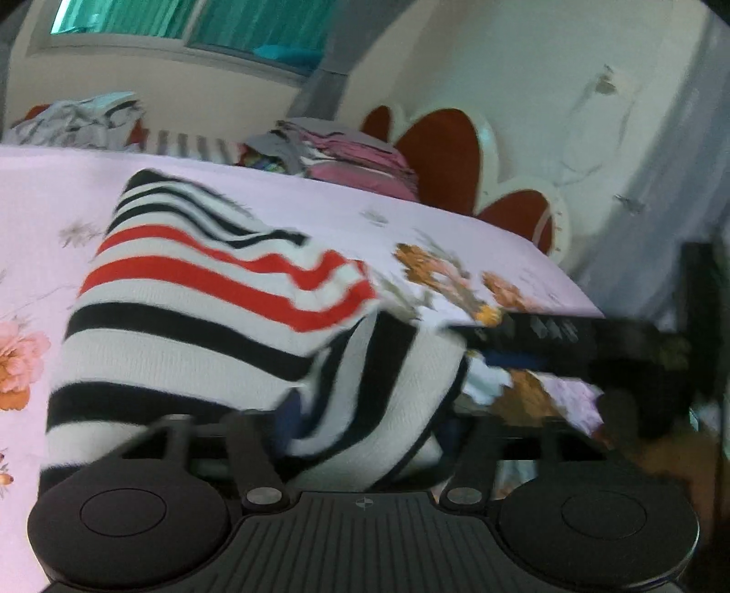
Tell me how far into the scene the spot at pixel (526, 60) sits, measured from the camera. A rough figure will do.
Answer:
1006 millimetres.
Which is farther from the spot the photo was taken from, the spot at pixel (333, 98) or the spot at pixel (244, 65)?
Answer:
The spot at pixel (333, 98).
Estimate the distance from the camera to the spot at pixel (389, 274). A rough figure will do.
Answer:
406 millimetres.
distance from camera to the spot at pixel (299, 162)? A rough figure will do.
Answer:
950 millimetres.
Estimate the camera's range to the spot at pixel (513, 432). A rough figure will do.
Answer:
85 millimetres.
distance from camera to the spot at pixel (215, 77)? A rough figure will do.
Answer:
1187 millimetres.
